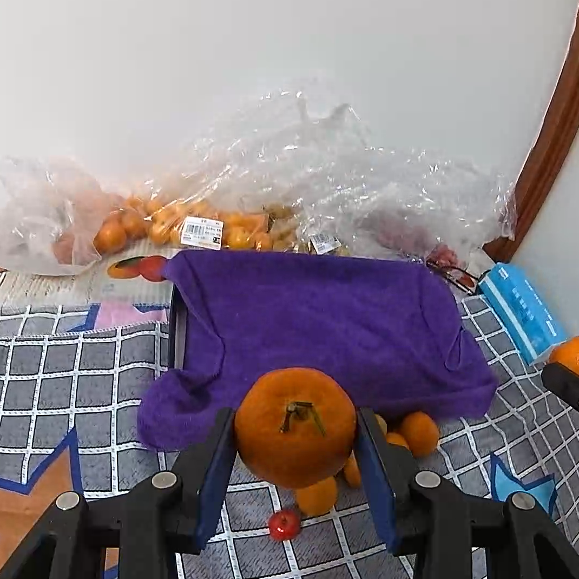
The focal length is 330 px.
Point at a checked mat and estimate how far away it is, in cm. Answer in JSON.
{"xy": [46, 368], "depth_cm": 25.5}
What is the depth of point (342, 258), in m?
0.402
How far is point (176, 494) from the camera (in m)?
0.069
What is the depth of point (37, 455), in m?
0.199
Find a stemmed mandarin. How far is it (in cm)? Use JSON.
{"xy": [295, 426], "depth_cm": 9.4}
